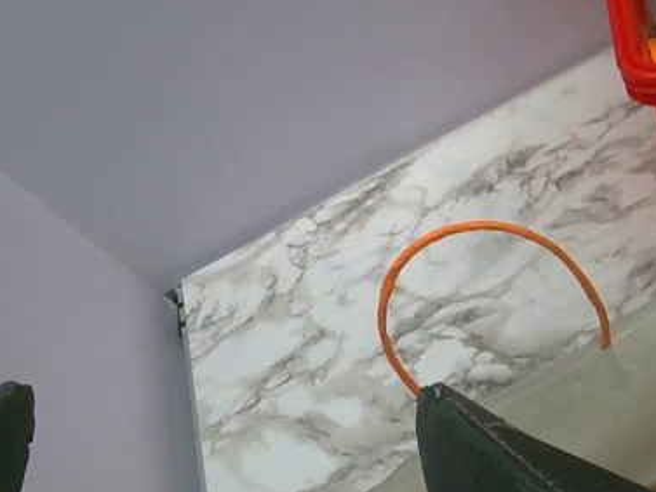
Input: The surface at (x=599, y=72) and the surface at (x=644, y=219): which is further from the camera?
[1] the surface at (x=599, y=72) [2] the surface at (x=644, y=219)
Output: [1] the surface at (x=599, y=72)
Input: What depth would a depth sensor at the camera report for the surface at (x=380, y=219)?
[1] 756 mm [2] 366 mm [3] 3230 mm [4] 1563 mm
Output: [1] 756 mm
Input: quick check: the surface at (x=82, y=84) or the surface at (x=242, y=164) closer to cam?
[1] the surface at (x=82, y=84) [2] the surface at (x=242, y=164)
Output: [1] the surface at (x=82, y=84)
Input: The surface at (x=644, y=219) and the surface at (x=242, y=164): distance?
[1] 700 mm [2] 222 mm [3] 394 mm [4] 1243 mm
Output: [3] 394 mm
Input: Answer this for the image: the surface at (x=6, y=16) closer to the camera than the surface at (x=287, y=47)?
[1] Yes [2] No
Output: [1] Yes
Input: I'm wondering how far the surface at (x=287, y=47) is from the surface at (x=599, y=72).
[1] 317 mm [2] 156 mm [3] 643 mm [4] 1302 mm
Output: [1] 317 mm
